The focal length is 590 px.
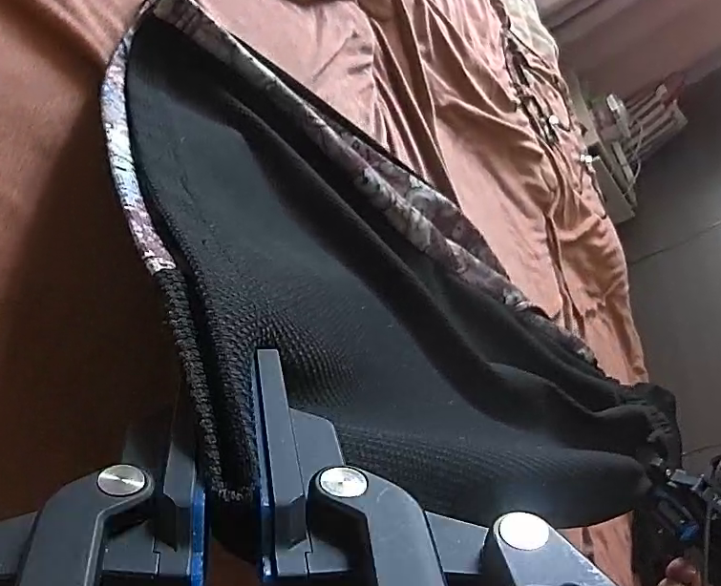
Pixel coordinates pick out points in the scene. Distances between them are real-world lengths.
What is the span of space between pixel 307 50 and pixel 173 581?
1.449 feet

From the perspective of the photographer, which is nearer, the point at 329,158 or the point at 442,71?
the point at 329,158

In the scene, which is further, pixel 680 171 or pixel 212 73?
pixel 680 171

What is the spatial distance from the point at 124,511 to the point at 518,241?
647mm

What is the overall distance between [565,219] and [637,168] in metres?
1.354

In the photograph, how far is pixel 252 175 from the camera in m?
0.194

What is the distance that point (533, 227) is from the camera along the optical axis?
745 millimetres

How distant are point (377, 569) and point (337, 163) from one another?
0.574 feet

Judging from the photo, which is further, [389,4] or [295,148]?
[389,4]

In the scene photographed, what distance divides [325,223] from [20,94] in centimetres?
15.0

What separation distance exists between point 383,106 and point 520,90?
1.563 feet

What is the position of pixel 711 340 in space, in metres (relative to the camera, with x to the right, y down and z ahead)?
(1.158, 0.191, 1.652)

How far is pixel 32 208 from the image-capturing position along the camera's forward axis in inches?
8.14

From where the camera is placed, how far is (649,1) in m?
1.612

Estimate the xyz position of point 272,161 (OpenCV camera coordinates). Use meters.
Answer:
(-0.031, -0.047, 0.202)

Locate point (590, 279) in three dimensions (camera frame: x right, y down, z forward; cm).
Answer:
(37.1, -1.2, 88.5)

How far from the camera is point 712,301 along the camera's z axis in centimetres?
169.4

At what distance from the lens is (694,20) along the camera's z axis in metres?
1.674

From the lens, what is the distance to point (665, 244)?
1879 millimetres

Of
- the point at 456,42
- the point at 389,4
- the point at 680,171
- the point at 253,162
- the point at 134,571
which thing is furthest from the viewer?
the point at 680,171

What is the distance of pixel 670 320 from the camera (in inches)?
70.05

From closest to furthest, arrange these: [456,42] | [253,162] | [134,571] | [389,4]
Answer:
[134,571] < [253,162] < [389,4] < [456,42]

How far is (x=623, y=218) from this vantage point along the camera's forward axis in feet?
6.472
